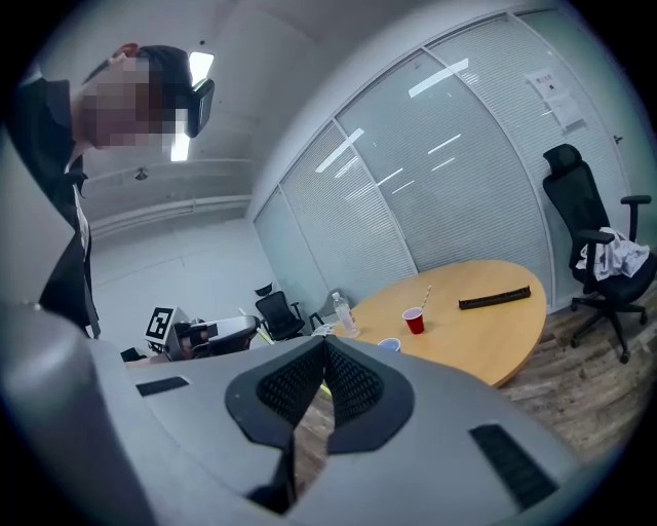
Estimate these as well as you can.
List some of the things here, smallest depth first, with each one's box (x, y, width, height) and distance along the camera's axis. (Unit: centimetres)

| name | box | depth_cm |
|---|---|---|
| blue cup | [378, 338, 23, 14] | 41.1 |
| red plastic cup | [402, 307, 22, 27] | 51.1 |
| clear plastic bottle | [333, 292, 27, 46] | 67.3 |
| white cloth | [311, 323, 27, 13] | 159.3 |
| black office chair | [256, 291, 49, 50] | 242.7 |

